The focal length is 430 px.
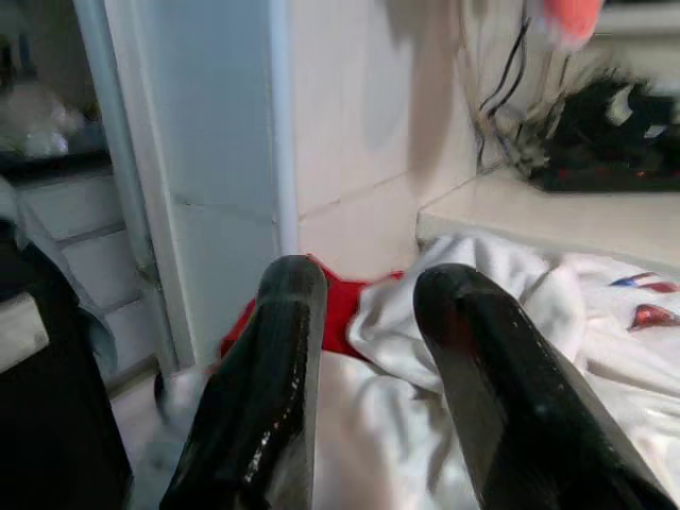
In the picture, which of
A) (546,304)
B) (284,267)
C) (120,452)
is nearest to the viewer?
(284,267)

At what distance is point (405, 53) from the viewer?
14.83 inches

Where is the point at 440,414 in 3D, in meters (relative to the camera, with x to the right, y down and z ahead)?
(0.037, 0.058, 0.149)

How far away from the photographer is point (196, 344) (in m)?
0.43

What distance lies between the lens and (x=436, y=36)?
41.3cm

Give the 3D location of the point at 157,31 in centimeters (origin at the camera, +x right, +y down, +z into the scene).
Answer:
(-12.6, -15.6, 30.7)

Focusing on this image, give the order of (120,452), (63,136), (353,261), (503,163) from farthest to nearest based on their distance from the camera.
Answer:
(63,136) → (503,163) → (120,452) → (353,261)

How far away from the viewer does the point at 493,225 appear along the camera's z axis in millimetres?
453

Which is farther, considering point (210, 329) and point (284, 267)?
point (210, 329)

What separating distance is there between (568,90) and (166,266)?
72.7 cm

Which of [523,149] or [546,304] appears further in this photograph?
[523,149]

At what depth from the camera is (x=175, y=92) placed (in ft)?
1.05

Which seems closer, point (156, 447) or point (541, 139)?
point (156, 447)

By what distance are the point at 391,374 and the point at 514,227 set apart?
0.33 m

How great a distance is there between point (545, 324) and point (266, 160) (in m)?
0.21

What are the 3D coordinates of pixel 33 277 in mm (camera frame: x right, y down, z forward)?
(-256, 25, 365)

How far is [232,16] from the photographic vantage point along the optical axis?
268mm

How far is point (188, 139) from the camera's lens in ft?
1.09

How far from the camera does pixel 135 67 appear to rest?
1.062ft

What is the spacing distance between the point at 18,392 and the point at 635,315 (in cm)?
45.6

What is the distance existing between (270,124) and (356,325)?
6.13 inches

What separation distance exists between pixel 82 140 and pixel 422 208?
957 mm

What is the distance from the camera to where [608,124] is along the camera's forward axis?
25.90 inches
